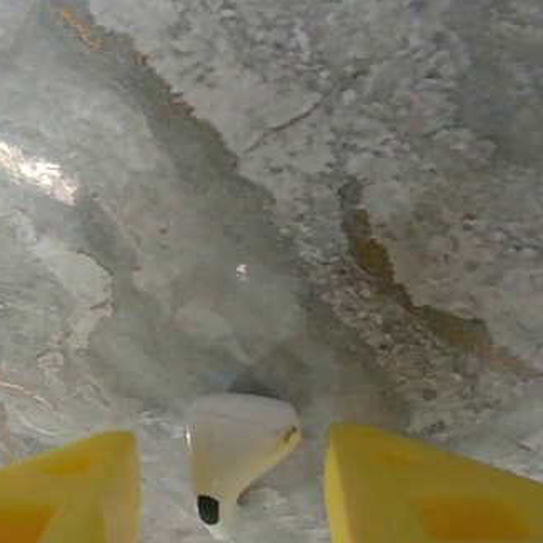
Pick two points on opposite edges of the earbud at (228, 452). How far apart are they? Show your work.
Physical size ≈ 1.3 cm
Opposite edges: (188, 423), (260, 476)
Size in pixels = √((260 - 188)² + (476 - 423)²) = 89 px
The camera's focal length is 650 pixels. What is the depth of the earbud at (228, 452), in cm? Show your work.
Depth = focal length · physical size / size in pixels = 650 · 1.3 / 89 = 9.5 cm
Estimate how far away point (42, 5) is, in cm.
7.4
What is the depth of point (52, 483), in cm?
7.4
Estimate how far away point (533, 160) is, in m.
0.076
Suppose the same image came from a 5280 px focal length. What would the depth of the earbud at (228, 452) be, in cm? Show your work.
Depth = focal length · physical size / size in pixels = 5280 · 1.3 / 89 = 77.1 cm
